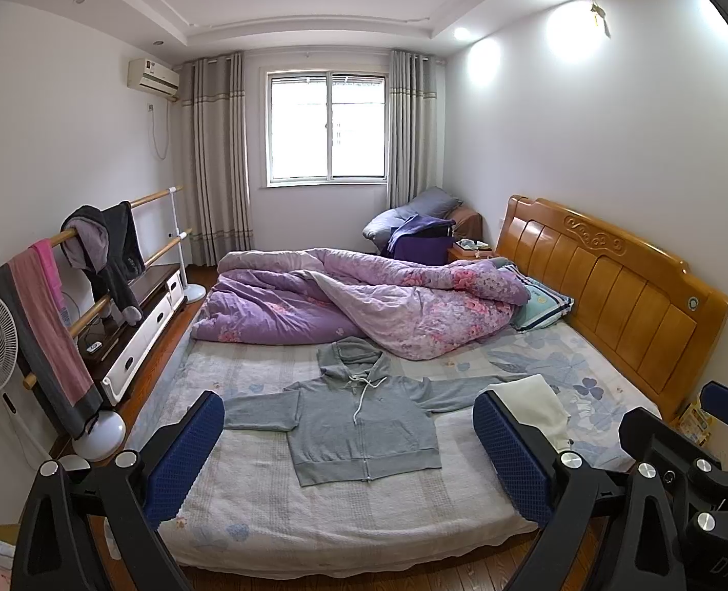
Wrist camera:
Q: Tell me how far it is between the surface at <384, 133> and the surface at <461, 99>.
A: 1.03 m
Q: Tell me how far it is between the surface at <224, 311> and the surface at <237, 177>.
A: 2.34 m
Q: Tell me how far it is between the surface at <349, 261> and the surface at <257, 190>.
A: 2.15 m
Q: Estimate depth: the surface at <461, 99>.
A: 2.98 m
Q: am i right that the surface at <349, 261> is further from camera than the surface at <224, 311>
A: Yes
